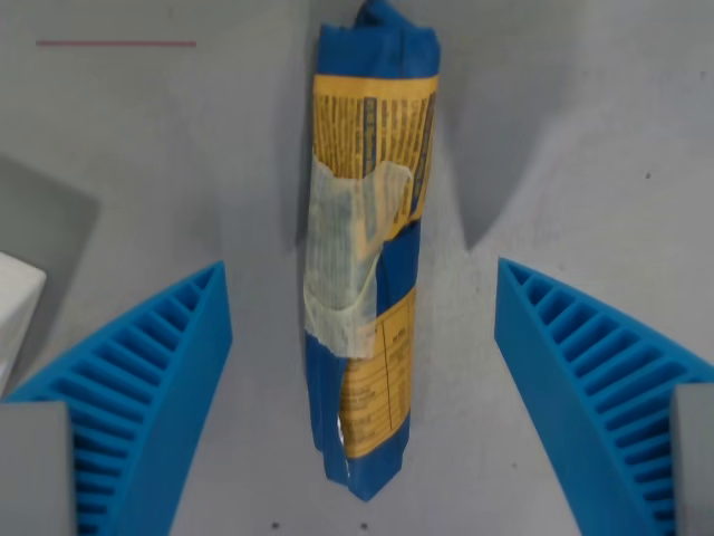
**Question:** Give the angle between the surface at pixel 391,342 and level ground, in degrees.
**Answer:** 48

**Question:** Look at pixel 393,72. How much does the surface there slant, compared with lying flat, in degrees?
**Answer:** 6

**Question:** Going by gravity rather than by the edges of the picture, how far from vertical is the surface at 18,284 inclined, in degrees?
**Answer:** 2

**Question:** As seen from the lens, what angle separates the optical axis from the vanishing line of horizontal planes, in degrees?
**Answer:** 64

